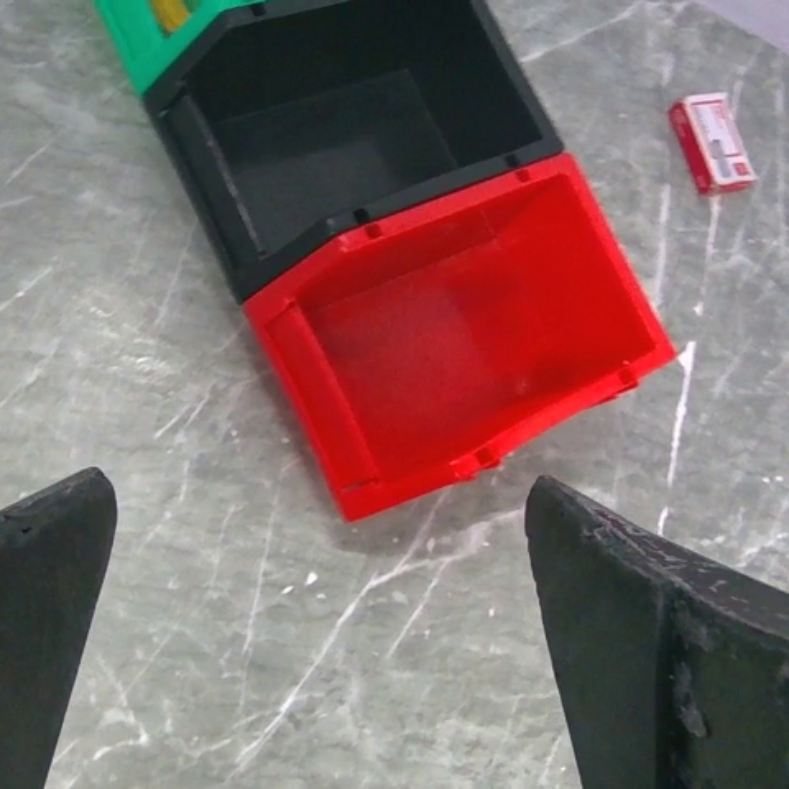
Operator: For a robot that picked up the red plastic bin located at 457,324, which way would it carry it to reach the green plastic bin located at 152,41, left or right in the frame?
[A] right
[B] left
Robot: B
Operator: Do the gripper's fingertips sit more than 570 millimetres away from the black plastic bin located at 341,107, measured in a straight line?
[A] Yes
[B] No
Robot: B
Operator: Along the gripper's pointing axis, does a displacement of 500 millimetres leave the fingertips short of the plane level with the green plastic bin located at 152,41?
[A] Yes
[B] No
Robot: B
Operator: For moving the red plastic bin located at 457,324 to the black plastic bin located at 341,107, state the direction in the image: up or down.
[A] up
[B] down
Robot: A
Operator: Ignoring left and right, is the green plastic bin located at 152,41 up or down from the red plastic bin located at 457,324 in the picture?
[A] down
[B] up
Robot: B
Operator: Would a 300 millimetres advance along the gripper axis leave the fingertips short of the level of the red plastic bin located at 457,324?
[A] Yes
[B] No
Robot: B
